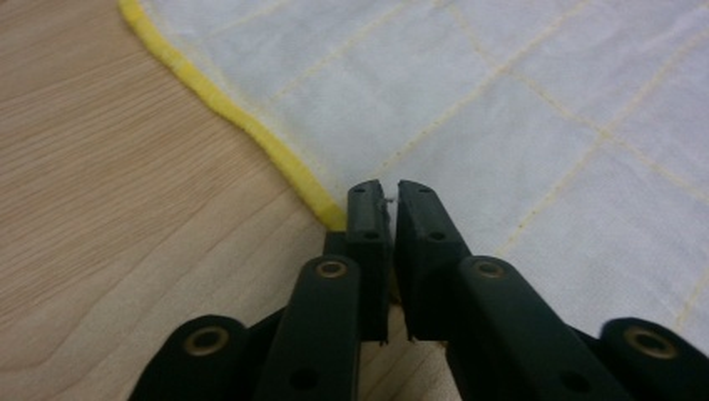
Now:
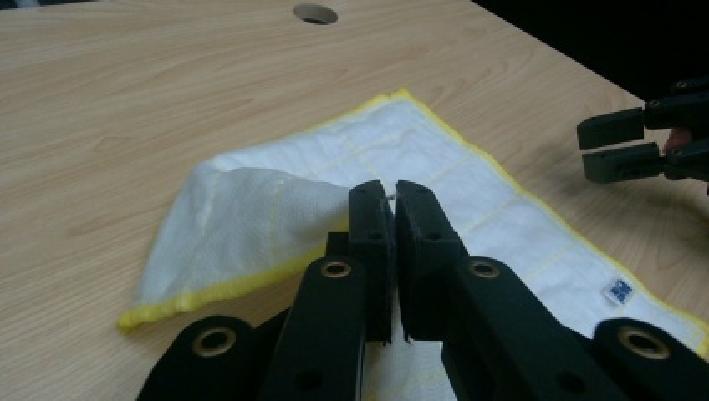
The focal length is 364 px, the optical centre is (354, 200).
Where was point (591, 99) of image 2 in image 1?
out of view
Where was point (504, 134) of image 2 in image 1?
out of view
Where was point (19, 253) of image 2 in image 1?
[81, 54]
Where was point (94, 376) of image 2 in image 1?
[184, 171]
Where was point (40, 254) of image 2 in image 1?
[104, 55]
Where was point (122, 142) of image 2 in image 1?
out of view
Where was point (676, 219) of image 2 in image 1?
out of view
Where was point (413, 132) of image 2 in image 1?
out of view
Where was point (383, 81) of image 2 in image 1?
out of view
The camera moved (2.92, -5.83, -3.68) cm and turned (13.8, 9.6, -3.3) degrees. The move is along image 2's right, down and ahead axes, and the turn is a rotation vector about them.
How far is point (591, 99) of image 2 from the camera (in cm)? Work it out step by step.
Match in image 1: out of view, so can't triangulate
Depth by eye ~ 38.9 cm
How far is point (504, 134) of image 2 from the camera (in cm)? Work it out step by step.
Match in image 1: out of view, so can't triangulate
Depth by eye ~ 31.6 cm
